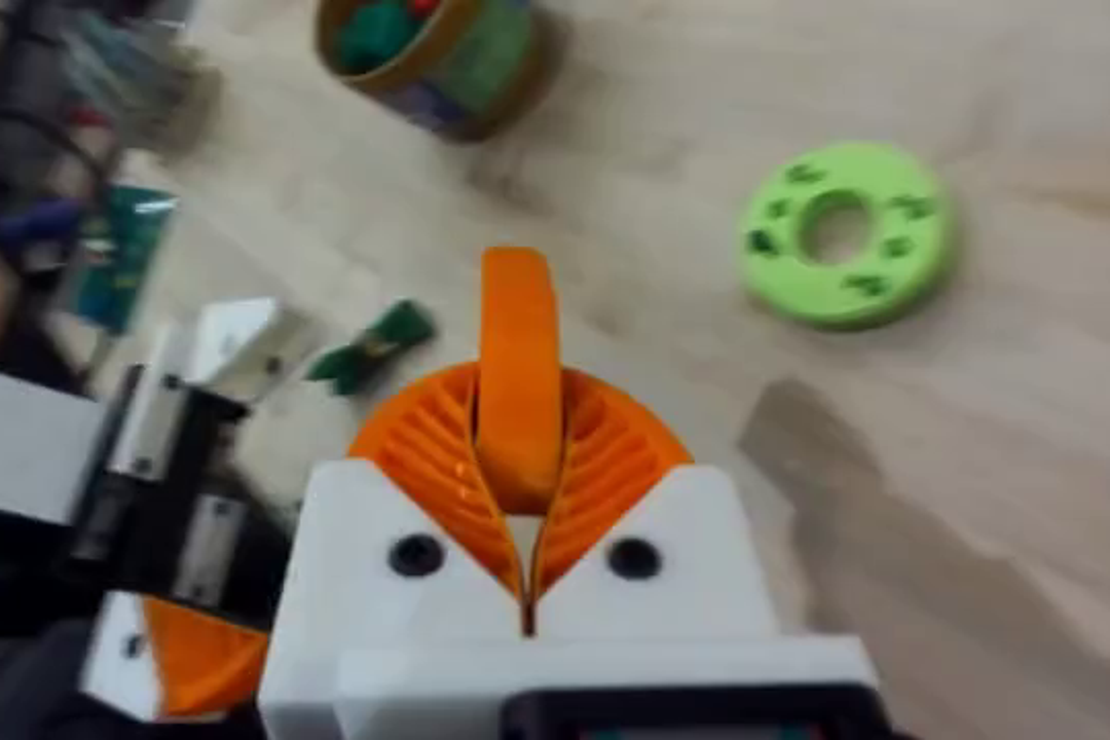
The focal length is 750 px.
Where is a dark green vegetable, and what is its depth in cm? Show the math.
Location: (371, 344)
Opposite edges: (327, 383), (426, 312)
Apparent size = √((426 − 327)² + (383 − 312)²) = 122 px
Real size ≈ 8.6 cm
Distance = focal length × real size / apparent size = 750 × 8.6 / 122 = 52.9 cm
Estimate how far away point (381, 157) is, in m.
0.609
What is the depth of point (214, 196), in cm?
77.2
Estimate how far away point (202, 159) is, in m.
0.812
